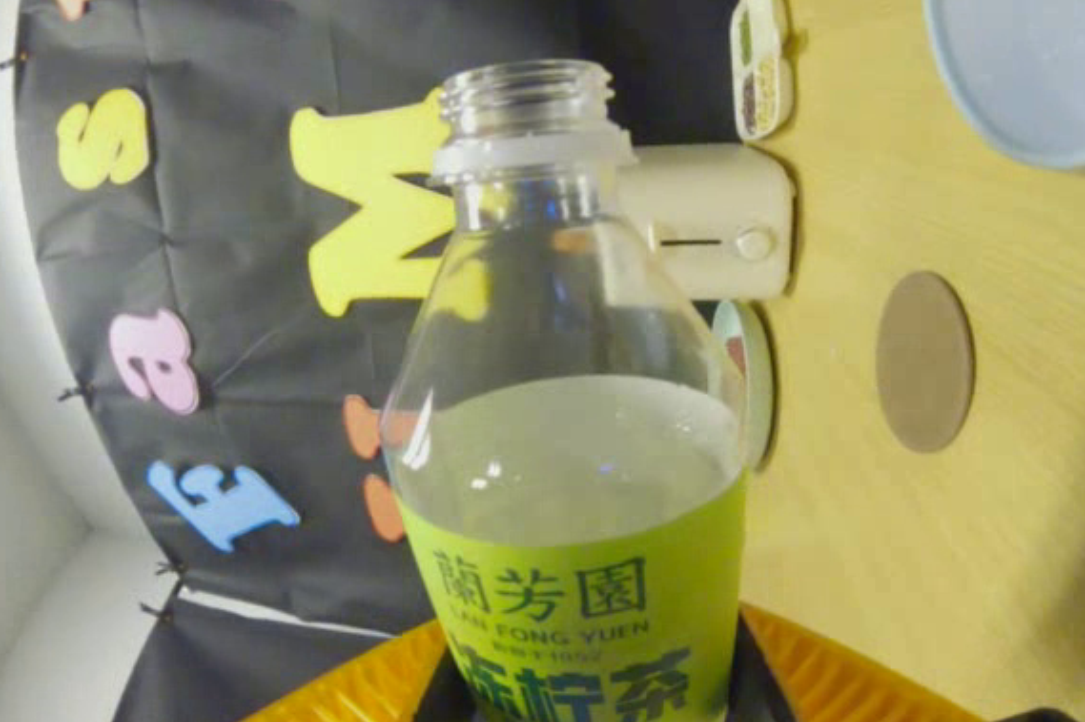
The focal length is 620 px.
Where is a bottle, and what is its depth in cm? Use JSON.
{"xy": [563, 408], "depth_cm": 8.6}
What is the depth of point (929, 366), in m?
0.311
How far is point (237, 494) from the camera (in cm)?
111.6
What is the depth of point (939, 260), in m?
0.297
